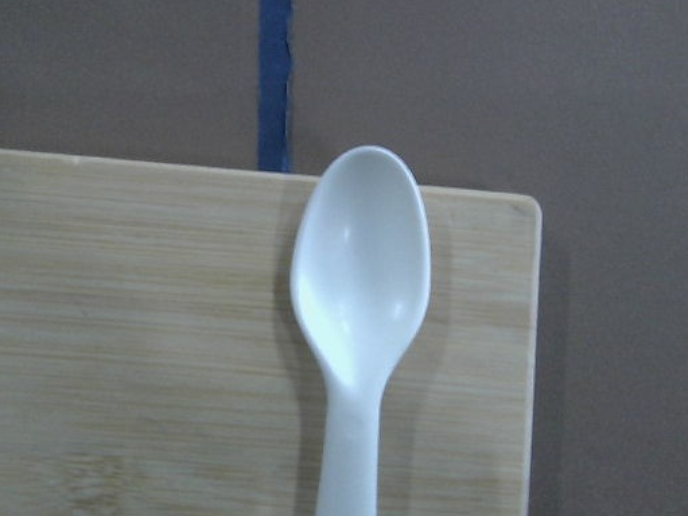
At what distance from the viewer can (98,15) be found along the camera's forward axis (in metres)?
0.176

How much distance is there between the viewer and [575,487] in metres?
0.175

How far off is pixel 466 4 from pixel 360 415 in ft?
0.399

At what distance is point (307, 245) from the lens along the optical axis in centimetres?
15.1

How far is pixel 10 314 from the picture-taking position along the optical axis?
15.4 cm

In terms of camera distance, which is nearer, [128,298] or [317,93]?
[128,298]

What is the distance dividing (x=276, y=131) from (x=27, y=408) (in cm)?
9.7

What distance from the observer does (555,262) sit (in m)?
0.180

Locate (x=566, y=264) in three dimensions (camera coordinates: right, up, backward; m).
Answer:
(0.063, -0.002, -0.180)

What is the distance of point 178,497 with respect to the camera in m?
0.154

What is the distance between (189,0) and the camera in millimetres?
178

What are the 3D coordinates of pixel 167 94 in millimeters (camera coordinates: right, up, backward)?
(-50, 46, -175)

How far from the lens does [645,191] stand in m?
0.184

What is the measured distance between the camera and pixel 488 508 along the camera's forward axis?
0.160 m

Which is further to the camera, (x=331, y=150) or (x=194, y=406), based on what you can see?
(x=331, y=150)

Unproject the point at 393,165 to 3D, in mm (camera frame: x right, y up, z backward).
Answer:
(12, 23, -152)

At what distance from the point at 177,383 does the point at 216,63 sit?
3.52 inches

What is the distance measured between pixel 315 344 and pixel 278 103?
72 millimetres

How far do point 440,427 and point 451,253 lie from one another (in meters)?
0.044

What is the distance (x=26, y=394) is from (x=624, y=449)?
6.27 inches

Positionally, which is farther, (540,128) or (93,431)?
(540,128)
